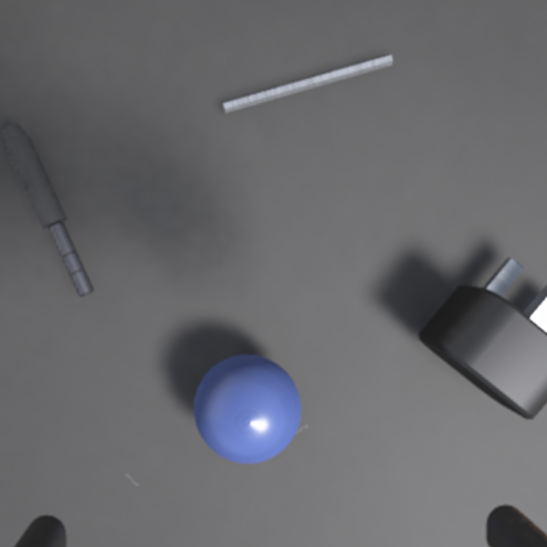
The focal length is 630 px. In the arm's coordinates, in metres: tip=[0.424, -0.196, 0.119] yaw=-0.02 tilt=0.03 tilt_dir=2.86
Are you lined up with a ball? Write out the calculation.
Ball: pixel (247, 408)
Where the gripper would land: (263, 428)
Offset right in the picture ≈ -0.005 m
Offset up in the picture ≈ 0.007 m
Picture right, in the arm's axes = (cos(yaw), sin(yaw)) = (cos(-0.02), sin(-0.02)) = (1.000, -0.020)
Picture up, in the arm's axes = (-sin(yaw), cos(yaw)) = (0.020, 1.000)
Move = offset right × picture right + offset up × picture up = -0.005 × (1.000, -0.020) + 0.007 × (0.020, 1.000) = (-0.005, 0.007) m
Target = tip + move = (0.424, -0.196) + (-0.005, 0.007) = (0.419, -0.189) m
Distance to move = √((-0.005)² + 0.007²) = 0.009 m
Lined up (within 0.02 m)? 0.009 < 0.02, so yes
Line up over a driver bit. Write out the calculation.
Driver bit: pixel (308, 83)
Where the gripper would land: (263, 428)
Offset right in the picture ≈ 0.020 m
Offset up in the picture ≈ 0.123 m
Picture right, in the arm's axes = (cos(yaw), sin(yaw)) = (cos(-0.02), sin(-0.02)) = (1.000, -0.020)
Picture up, in the arm's axes = (-sin(yaw), cos(yaw)) = (0.020, 1.000)
Move = offset right × picture right + offset up × picture up = 0.020 × (1.000, -0.020) + 0.123 × (0.020, 1.000) = (0.022, 0.123) m
Target = tip + move = (0.424, -0.196) + (0.022, 0.123) = (0.446, -0.073) m
Distance to move = √(0.022² + 0.123²) = 0.125 m
Lined up before the move (within 0.02 m)? 0.125 ≥ 0.02, so no
